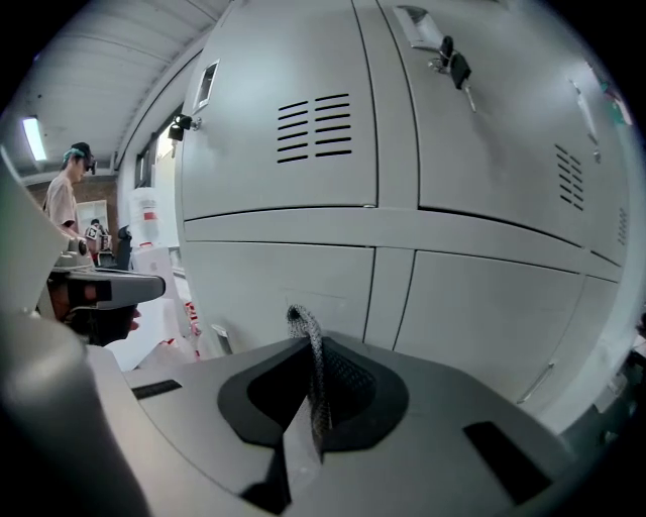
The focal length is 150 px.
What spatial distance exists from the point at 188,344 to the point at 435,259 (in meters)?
1.10

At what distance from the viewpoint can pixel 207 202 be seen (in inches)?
6.15

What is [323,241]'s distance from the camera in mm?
126

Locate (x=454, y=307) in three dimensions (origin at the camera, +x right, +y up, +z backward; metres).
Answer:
(0.116, -0.041, -0.105)

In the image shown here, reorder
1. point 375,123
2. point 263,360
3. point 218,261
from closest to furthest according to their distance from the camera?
1. point 263,360
2. point 375,123
3. point 218,261

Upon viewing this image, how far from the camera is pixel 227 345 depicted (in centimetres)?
22.2

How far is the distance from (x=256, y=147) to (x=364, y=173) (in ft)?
0.35

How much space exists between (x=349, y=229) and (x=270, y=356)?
0.10 metres

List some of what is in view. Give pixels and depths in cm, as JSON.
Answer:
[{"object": "cloth", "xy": [302, 330], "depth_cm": 11.3}, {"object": "locker doors", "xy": [272, 192], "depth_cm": 12.9}]

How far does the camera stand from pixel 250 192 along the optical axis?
0.14 meters

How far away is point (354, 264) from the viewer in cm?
12.3

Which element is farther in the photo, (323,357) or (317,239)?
(317,239)

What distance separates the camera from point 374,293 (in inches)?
4.88

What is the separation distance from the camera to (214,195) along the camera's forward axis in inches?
5.92

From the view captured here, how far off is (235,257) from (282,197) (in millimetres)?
89

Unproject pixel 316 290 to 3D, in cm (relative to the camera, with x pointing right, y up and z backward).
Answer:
(-0.4, -2.7, -14.0)

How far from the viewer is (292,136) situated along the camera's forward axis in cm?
11.0

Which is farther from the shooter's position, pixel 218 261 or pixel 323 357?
pixel 218 261
